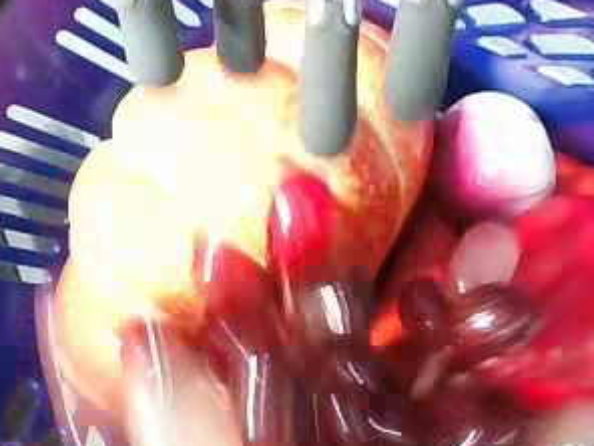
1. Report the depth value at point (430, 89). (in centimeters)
14.2 cm
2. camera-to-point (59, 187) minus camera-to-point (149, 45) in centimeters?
16.4 cm
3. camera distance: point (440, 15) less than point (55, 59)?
yes
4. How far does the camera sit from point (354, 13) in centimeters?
12.8 cm
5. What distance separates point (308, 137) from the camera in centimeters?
16.9 cm
